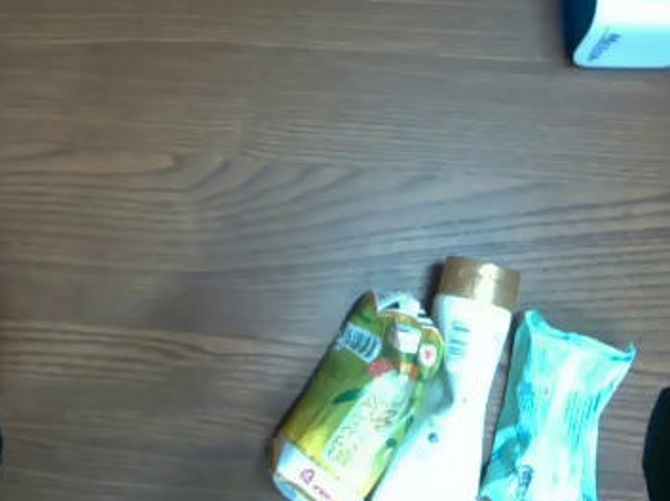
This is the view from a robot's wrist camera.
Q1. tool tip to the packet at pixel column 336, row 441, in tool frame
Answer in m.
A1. 0.014 to the right, 0.209 down, 0.191 forward

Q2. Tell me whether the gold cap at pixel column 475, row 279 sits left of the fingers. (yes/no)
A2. no

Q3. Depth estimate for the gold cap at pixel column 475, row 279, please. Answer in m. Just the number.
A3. 0.377

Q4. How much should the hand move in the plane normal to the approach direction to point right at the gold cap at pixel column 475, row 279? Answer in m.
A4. 0.099 to the right, 0.135 down

